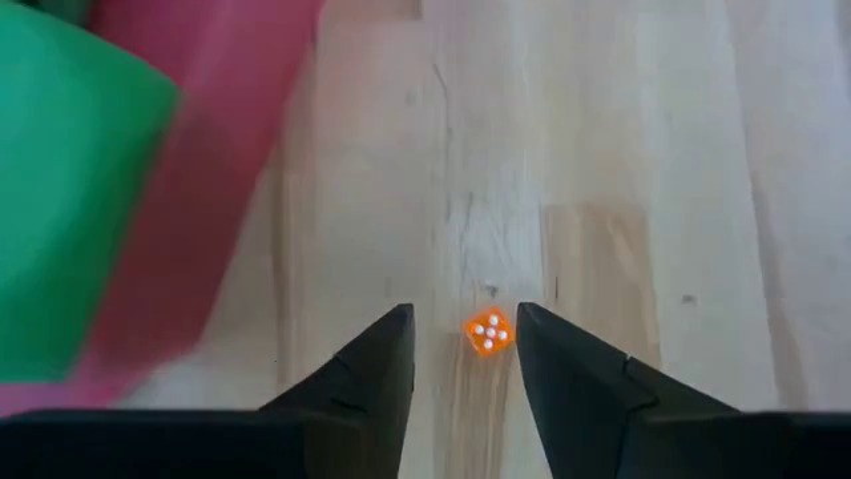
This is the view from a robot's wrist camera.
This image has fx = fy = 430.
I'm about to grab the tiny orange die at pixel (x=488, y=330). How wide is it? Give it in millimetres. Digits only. 16
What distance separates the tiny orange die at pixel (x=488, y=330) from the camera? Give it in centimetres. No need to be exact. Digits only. 16
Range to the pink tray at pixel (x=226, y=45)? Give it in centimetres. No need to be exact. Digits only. 17
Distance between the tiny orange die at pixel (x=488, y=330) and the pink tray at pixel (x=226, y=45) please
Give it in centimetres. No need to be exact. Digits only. 15
